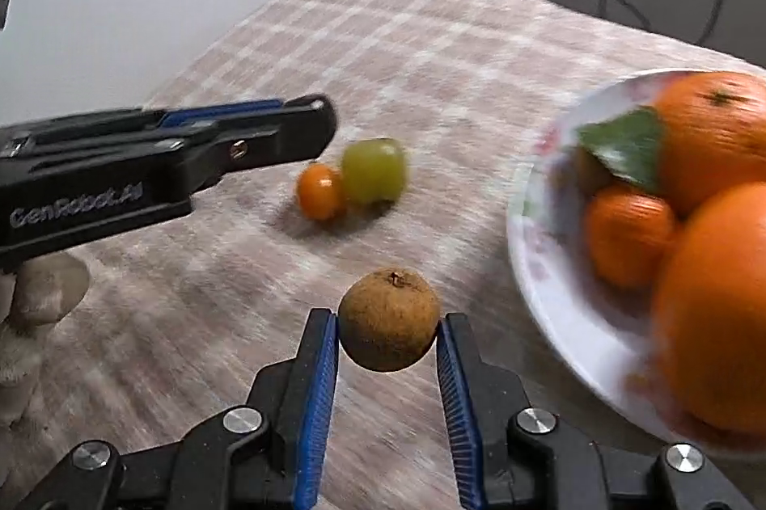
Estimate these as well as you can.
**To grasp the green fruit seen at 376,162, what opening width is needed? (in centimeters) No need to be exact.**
3 cm

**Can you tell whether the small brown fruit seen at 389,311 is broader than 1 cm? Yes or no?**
yes

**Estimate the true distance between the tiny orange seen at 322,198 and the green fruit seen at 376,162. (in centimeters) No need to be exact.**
3 cm

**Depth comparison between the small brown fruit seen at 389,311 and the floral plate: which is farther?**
the floral plate

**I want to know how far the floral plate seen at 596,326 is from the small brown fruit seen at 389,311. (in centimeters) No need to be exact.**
8 cm

